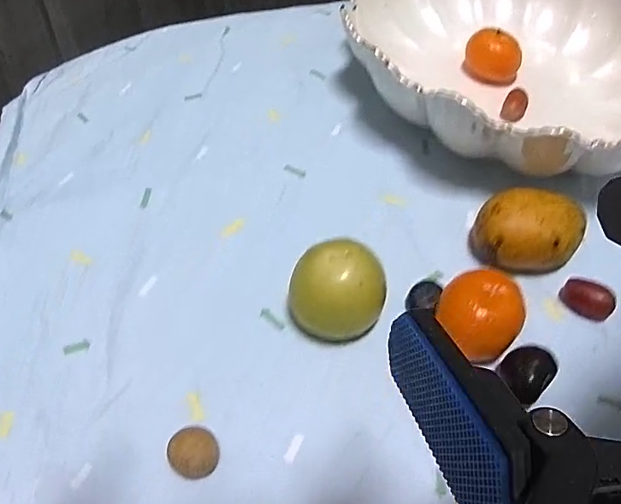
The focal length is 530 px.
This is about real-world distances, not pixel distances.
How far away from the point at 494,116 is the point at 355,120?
107mm

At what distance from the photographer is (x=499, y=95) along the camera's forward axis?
0.383 m

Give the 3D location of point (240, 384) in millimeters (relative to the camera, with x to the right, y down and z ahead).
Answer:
(-31, 64, 247)

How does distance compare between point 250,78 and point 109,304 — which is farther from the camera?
point 250,78

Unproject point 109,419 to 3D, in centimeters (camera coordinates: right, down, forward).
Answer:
(-9.1, 8.3, 22.9)

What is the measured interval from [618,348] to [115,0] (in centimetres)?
55.0

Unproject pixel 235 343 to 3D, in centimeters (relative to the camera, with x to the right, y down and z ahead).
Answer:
(-3.6, 4.6, 26.1)

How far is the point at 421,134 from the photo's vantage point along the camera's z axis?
0.367m

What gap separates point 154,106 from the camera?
1.272 feet

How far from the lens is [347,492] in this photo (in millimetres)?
213

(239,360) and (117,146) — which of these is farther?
(117,146)

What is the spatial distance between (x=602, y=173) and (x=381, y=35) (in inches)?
8.20

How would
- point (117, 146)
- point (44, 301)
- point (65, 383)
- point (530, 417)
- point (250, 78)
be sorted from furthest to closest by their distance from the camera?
point (250, 78), point (117, 146), point (44, 301), point (65, 383), point (530, 417)

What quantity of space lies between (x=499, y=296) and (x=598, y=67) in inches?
11.45

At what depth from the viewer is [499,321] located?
0.236 m

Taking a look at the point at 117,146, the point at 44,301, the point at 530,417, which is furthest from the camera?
the point at 117,146

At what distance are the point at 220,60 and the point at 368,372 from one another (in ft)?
1.003

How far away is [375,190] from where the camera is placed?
1.084 feet

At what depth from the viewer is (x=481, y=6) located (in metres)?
0.439

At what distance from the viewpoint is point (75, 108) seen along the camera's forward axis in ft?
1.263

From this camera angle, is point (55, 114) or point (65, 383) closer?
point (65, 383)

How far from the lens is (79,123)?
1.219 ft

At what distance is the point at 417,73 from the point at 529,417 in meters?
0.362
